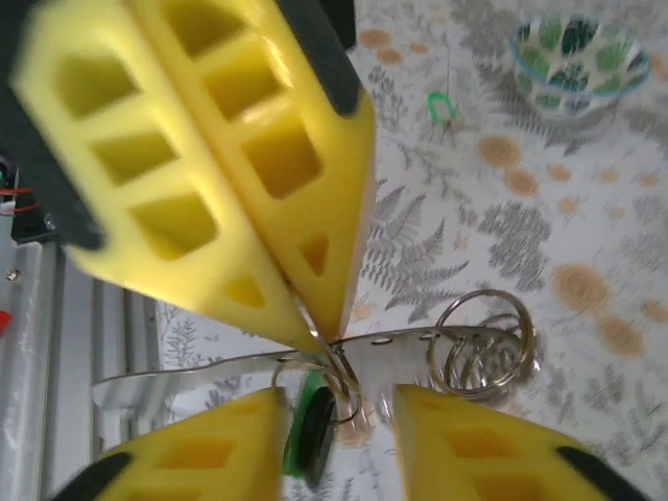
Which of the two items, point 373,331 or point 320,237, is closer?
point 320,237

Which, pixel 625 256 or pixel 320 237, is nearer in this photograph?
pixel 320 237

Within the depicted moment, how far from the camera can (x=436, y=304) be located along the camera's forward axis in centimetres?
30.1

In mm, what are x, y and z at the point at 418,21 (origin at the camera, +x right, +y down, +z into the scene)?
(100, -284, 501)

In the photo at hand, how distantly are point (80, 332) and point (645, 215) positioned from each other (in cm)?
45.8

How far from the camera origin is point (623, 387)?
0.27 m

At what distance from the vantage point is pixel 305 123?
6.2 centimetres

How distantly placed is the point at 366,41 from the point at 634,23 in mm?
331

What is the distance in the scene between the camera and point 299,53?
61 mm

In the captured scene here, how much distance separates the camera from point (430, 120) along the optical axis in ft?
1.33

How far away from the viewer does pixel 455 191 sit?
35.7cm

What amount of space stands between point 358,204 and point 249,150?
0.061 feet

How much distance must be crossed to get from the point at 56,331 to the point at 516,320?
333 mm

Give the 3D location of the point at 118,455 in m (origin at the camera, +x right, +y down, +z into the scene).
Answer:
(-0.035, 0.032, 0.064)

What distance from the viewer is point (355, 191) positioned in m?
0.06

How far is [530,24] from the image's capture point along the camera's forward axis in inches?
15.72

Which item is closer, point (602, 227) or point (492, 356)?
point (492, 356)

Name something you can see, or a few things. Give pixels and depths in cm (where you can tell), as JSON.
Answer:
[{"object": "keyring", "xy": [486, 344]}, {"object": "patterned green-white bowl", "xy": [574, 52], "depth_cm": 41.5}, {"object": "green-headed key", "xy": [313, 428]}]
